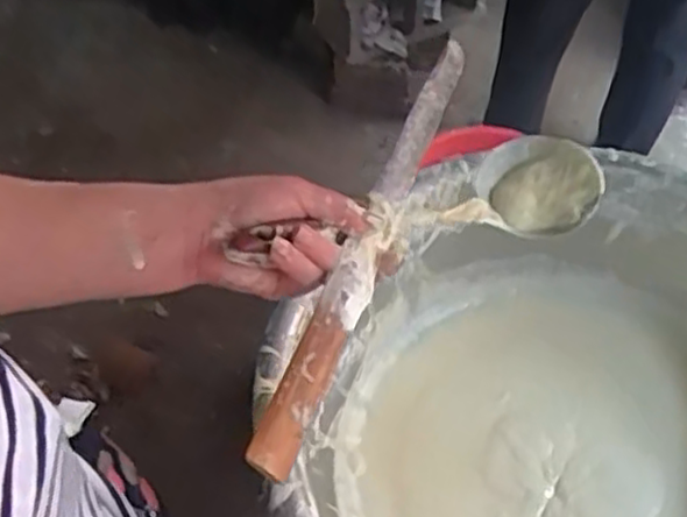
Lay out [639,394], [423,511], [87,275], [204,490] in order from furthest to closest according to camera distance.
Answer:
[204,490]
[639,394]
[423,511]
[87,275]

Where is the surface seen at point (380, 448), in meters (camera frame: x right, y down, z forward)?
(0.039, 0.203, 0.885)

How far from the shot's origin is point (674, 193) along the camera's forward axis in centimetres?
87.6

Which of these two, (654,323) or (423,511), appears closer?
(423,511)

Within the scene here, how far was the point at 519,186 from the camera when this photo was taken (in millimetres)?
656

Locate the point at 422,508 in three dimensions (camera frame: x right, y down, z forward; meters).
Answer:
(0.080, 0.255, 0.846)

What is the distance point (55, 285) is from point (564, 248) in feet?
2.13

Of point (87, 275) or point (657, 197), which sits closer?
point (87, 275)

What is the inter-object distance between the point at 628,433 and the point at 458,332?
0.707 feet

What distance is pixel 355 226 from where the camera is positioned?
49.7 centimetres

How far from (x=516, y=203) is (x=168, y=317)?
1125 mm

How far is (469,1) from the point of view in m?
1.91

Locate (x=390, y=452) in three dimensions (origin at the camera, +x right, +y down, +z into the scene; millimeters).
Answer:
(50, 207, 885)

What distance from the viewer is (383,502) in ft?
2.77

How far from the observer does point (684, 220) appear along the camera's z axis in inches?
35.10

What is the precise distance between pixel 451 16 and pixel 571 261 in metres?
1.12

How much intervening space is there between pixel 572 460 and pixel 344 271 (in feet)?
1.64

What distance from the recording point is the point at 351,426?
0.90 meters

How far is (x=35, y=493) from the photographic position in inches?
12.78

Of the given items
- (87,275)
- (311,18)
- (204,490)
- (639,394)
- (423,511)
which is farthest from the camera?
(311,18)

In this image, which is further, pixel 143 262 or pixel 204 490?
pixel 204 490

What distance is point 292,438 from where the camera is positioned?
1.365 feet

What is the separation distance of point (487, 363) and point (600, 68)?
125.9cm
